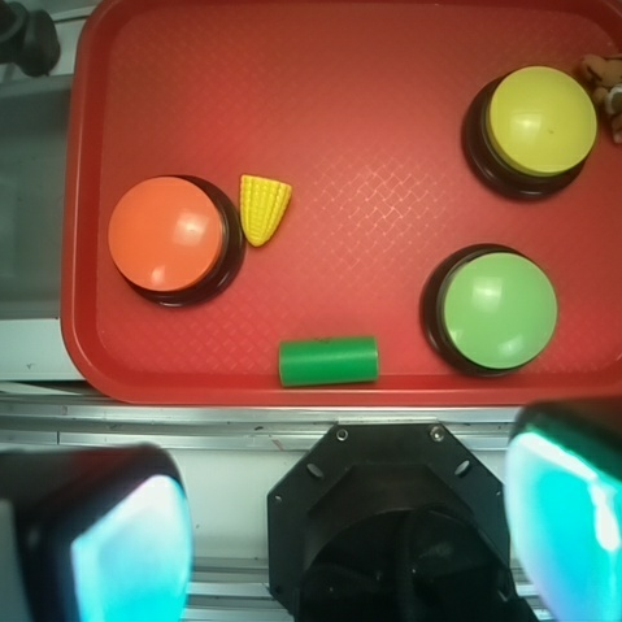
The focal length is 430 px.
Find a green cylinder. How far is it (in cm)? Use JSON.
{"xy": [329, 362], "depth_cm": 27.2}
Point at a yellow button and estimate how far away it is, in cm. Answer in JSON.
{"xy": [543, 122], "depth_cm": 26.3}
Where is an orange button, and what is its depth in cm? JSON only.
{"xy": [168, 234], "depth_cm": 26.0}
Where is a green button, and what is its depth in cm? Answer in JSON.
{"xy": [496, 307], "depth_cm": 26.6}
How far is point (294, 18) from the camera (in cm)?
30.7
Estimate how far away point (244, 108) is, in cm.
30.5
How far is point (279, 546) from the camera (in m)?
0.274
